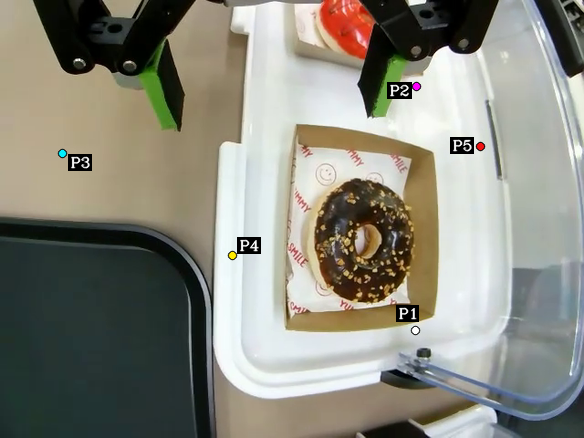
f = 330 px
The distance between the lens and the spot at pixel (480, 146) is 33.5 cm.
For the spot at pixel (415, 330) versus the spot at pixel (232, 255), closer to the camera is the spot at pixel (232, 255).
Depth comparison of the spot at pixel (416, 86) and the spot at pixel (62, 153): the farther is the spot at pixel (416, 86).
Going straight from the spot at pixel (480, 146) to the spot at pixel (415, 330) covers 22.0 cm.
